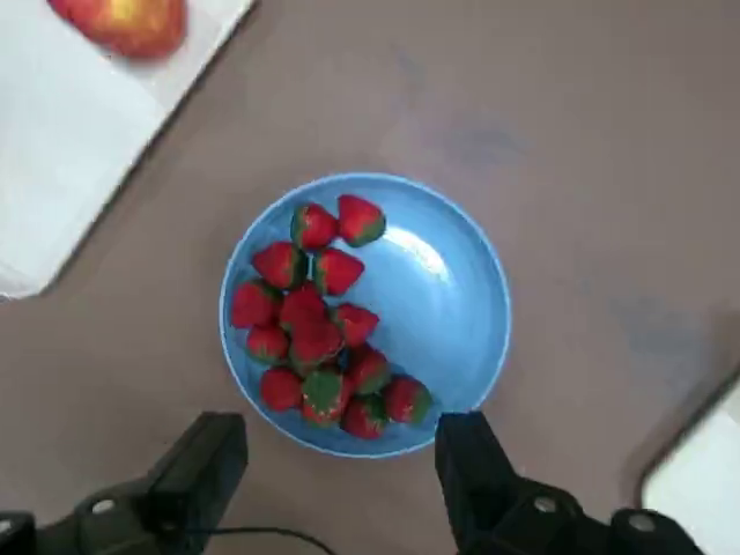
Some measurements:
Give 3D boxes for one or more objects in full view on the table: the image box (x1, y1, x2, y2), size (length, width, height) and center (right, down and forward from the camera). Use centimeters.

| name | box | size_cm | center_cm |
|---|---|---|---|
| blue plate | [219, 173, 511, 458] | [19.4, 19.3, 2.4] | [-0.5, 2.7, 31.6] |

